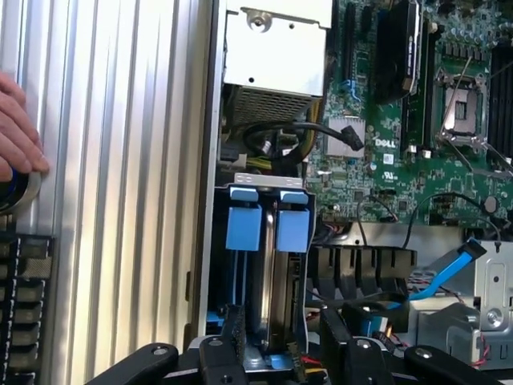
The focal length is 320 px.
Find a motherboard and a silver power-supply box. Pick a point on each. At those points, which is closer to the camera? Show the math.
Motherboard: pixel (401, 152), depth ≈ 37.4 cm
Silver power-supply box: pixel (276, 61), depth ≈ 19.1 cm
Depths: 19.1 < 37.4
Closer: silver power-supply box
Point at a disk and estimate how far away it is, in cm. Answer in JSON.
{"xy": [292, 228], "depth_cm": 20.3}
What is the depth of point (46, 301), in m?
0.302
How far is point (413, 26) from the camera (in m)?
0.297
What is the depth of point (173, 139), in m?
0.344
